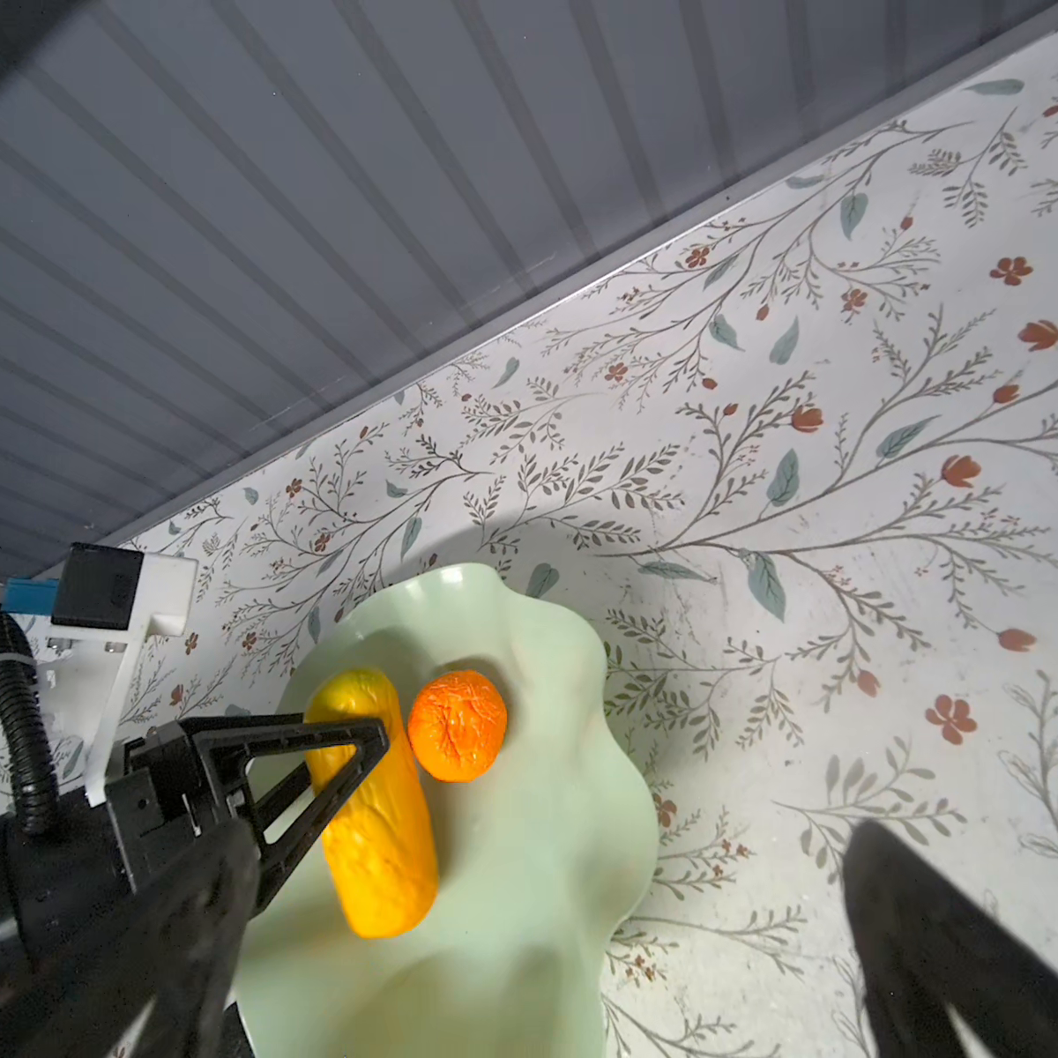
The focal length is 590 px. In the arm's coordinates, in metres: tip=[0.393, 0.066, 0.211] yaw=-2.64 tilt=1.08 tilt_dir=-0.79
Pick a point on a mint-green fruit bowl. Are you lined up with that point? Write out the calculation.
Mint-green fruit bowl: at (484, 986)
Spot straight below the gripper: (764, 879)
Gap right in the image ≈ -0.130 m
Gap up in the image ≈ -0.037 m
Image right, in the arm's axes = (cos(yaw), sin(yaw)) = (cos(-2.64), sin(-2.64)) = (-0.877, -0.481)
Image up, in the arm's axes = (-sin(yaw), cos(yaw)) = (0.481, -0.877)
Move = gap right × image right + gap up × image up = -0.130 × (-0.877, -0.481) + (-0.037) × (0.481, -0.877) = (0.096, 0.095) m
Target = tip + move = (0.393, 0.066) + (0.096, 0.095) = (0.489, 0.161) m
Distance to move = √(0.096² + 0.095²) = 0.135 m
Lined up (within 0.02 m)? 0.135 ≥ 0.02, so no
